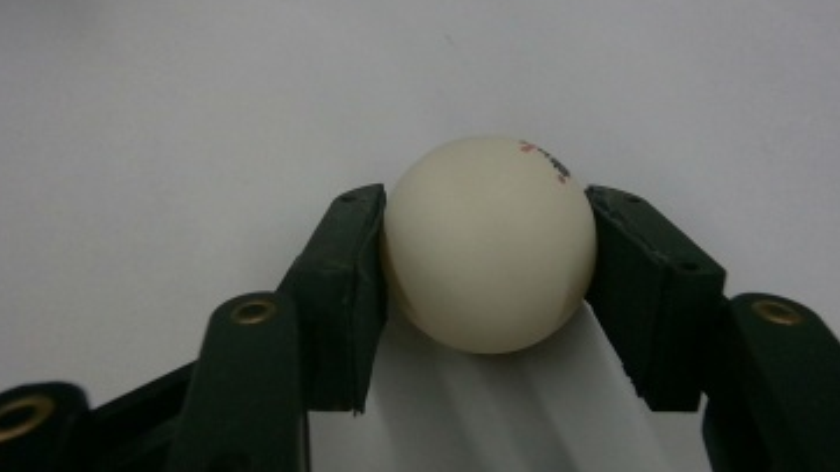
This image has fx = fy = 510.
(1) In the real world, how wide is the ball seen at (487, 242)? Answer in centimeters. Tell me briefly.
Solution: 3.5 centimetres
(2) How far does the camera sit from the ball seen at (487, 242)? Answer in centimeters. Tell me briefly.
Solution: Estimated at 7.6 centimetres.
